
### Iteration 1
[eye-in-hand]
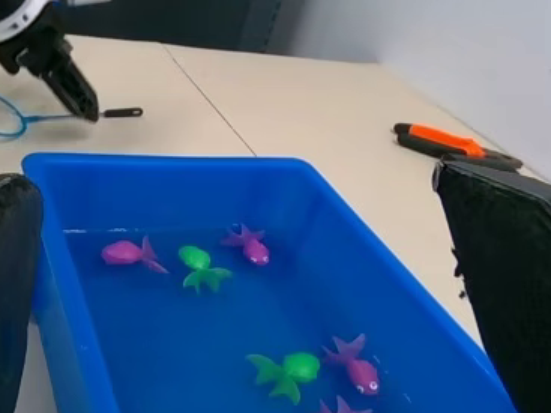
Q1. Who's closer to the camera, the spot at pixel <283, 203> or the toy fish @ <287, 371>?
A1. the toy fish @ <287, 371>

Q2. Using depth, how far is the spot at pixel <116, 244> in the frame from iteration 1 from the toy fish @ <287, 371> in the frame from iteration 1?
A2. 0.124 metres


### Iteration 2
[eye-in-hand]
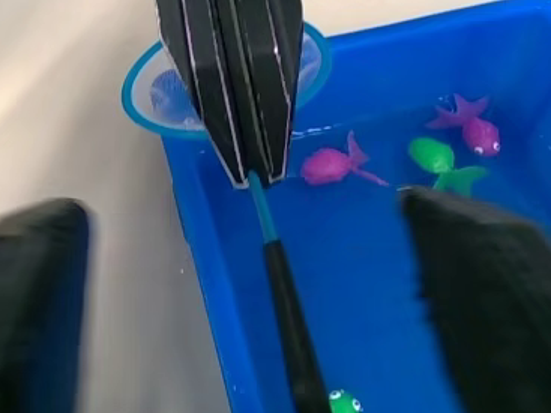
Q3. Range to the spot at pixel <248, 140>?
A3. 0.137 metres

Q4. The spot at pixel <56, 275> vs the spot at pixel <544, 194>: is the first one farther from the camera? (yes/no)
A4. no

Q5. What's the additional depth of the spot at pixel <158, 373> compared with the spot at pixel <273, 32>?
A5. 0.127 metres


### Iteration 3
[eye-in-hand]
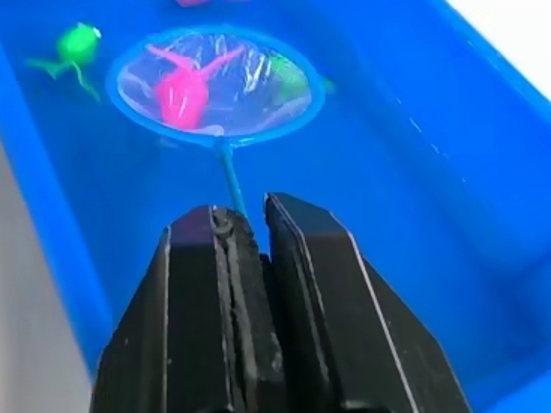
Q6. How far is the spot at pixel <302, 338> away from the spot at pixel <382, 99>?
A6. 0.236 metres


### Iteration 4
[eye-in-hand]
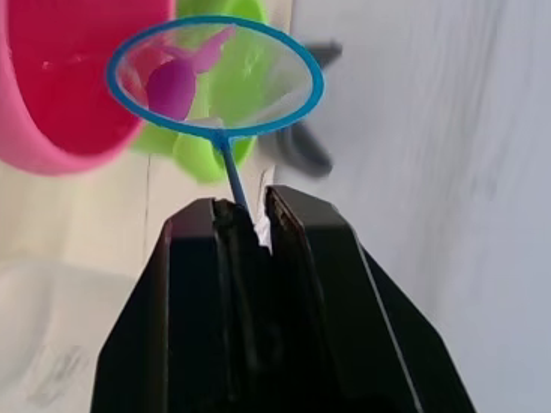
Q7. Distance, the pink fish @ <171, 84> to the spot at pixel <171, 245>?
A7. 0.122 metres

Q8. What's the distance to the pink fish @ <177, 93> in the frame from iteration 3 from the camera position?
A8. 0.222 metres


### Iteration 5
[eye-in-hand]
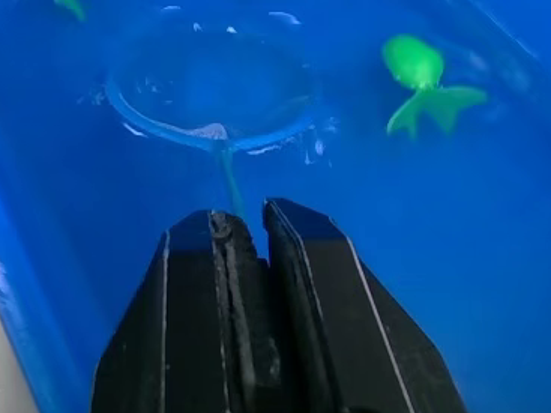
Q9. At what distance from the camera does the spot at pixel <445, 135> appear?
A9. 0.199 metres

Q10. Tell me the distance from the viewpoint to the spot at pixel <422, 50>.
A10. 0.197 metres

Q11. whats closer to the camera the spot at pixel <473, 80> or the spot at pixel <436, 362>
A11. the spot at pixel <436, 362>

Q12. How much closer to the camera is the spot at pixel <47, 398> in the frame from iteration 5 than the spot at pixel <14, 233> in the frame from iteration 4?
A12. 0.206 metres

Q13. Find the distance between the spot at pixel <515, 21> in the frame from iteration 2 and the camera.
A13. 0.288 metres

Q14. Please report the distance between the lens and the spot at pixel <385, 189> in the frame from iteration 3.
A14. 0.260 metres

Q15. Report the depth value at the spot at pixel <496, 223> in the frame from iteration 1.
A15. 0.085 metres

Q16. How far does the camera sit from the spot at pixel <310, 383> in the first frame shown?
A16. 0.334 metres

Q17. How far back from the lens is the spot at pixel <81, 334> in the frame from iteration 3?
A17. 0.135 metres

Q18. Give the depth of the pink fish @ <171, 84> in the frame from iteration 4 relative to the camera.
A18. 0.185 metres

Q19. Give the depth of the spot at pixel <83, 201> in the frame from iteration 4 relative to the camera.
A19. 0.365 metres

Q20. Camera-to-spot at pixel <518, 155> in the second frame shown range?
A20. 0.317 metres

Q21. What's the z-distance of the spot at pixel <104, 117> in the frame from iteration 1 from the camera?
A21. 0.525 metres

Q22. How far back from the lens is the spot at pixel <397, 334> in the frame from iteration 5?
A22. 0.065 metres

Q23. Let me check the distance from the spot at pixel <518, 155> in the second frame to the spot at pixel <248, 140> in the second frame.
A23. 0.223 metres

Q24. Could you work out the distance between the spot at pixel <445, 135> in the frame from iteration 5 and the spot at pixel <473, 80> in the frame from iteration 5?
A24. 0.025 metres

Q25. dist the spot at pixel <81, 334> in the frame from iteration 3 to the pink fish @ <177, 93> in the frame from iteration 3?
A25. 0.114 metres

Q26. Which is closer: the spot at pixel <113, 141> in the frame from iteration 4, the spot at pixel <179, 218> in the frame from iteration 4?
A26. the spot at pixel <179, 218> in the frame from iteration 4

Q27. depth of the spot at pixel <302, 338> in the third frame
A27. 0.066 metres

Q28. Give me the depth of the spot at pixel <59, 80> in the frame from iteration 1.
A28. 0.433 metres

